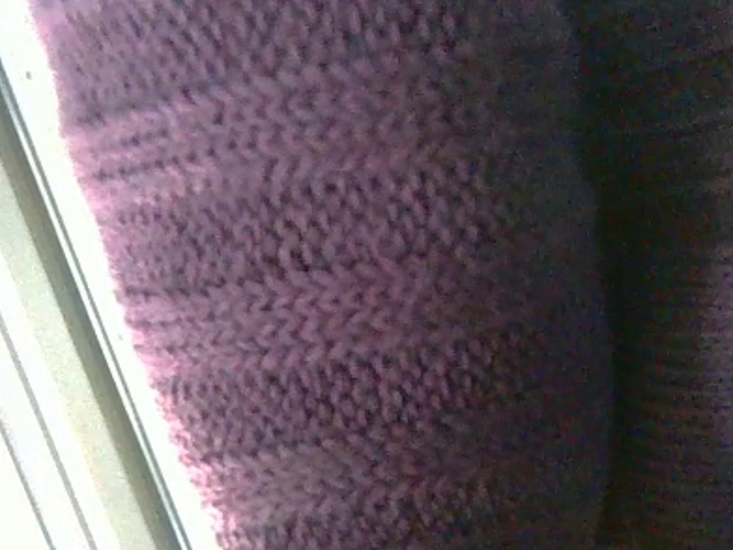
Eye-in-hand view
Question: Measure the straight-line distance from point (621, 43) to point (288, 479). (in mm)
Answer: About 53 mm.

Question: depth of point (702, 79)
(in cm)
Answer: I'd estimate 6.8 cm.

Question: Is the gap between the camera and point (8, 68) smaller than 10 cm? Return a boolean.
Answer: False

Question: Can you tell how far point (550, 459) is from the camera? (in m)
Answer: The camera is 0.058 m from point (550, 459).

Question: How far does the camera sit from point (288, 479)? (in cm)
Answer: That's 5.6 cm.

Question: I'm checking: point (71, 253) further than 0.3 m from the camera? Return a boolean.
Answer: False

